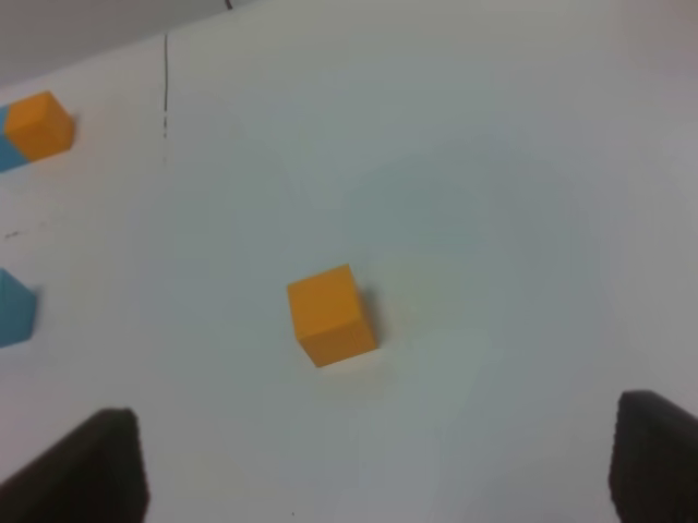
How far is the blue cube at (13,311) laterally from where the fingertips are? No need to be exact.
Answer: The horizontal offset in the image from the tool tip to the blue cube at (13,311) is 23 cm left.
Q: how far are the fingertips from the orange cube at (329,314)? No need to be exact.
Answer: Distance from the claw tips to the orange cube at (329,314) is estimated at 26 cm.
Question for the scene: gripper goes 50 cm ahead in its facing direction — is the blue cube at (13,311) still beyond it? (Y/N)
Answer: N
